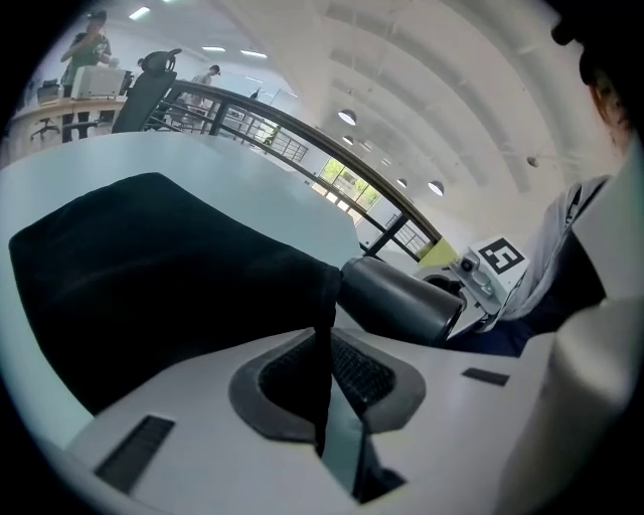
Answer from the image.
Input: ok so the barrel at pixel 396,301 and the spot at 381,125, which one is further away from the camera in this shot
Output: That would be the spot at 381,125.
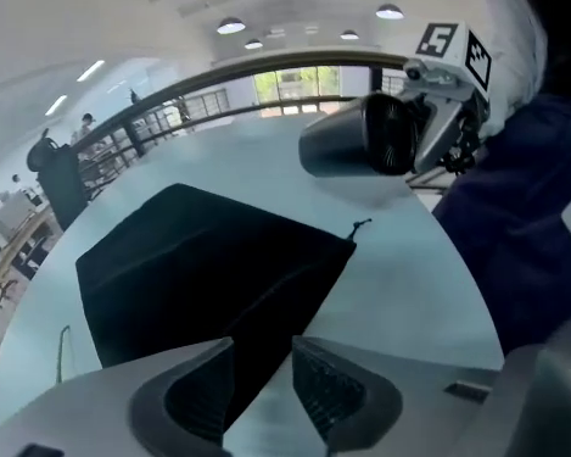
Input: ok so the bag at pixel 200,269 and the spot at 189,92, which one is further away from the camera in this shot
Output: That would be the spot at 189,92.
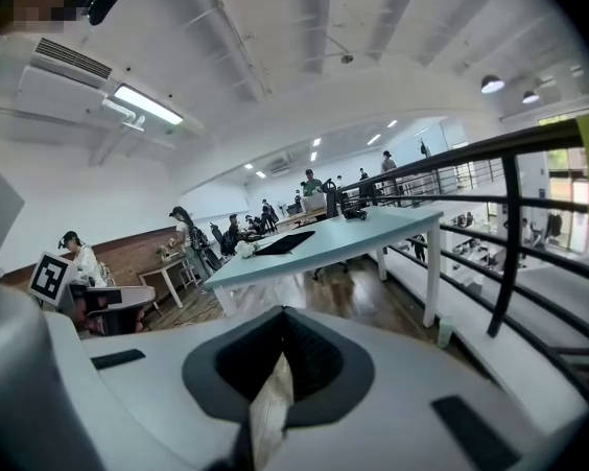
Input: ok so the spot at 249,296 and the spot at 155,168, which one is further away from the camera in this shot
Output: That would be the spot at 155,168.
